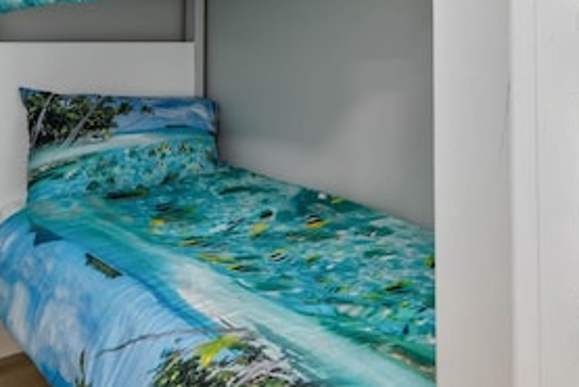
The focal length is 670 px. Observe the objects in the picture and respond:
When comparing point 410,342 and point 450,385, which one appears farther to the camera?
point 410,342

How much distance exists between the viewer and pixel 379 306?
1280 mm

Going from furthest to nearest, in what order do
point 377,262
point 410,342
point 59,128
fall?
1. point 59,128
2. point 377,262
3. point 410,342

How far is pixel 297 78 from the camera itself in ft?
7.15

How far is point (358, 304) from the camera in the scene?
1.30 metres

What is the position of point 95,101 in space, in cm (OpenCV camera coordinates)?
(-65, -32, 226)

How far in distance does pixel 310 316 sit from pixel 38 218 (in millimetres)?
1033

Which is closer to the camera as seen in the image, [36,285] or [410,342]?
[410,342]

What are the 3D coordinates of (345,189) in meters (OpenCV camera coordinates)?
(0.18, -0.02, 2.04)

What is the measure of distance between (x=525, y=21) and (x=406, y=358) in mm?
645

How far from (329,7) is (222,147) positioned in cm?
79

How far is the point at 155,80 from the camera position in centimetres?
253

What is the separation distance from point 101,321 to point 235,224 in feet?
1.86

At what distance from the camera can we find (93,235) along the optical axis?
68.1 inches

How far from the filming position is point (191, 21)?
105 inches

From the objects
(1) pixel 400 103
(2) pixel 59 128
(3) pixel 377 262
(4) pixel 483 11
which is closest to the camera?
(4) pixel 483 11

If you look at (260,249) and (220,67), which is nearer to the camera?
(260,249)

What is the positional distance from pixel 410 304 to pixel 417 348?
189 millimetres

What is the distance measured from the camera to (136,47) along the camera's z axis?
2.47 m

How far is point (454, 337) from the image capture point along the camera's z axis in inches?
25.4

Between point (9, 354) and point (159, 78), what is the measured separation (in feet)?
3.61

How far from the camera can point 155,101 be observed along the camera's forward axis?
239 centimetres

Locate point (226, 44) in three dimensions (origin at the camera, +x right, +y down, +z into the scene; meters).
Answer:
(-0.24, -0.57, 2.50)
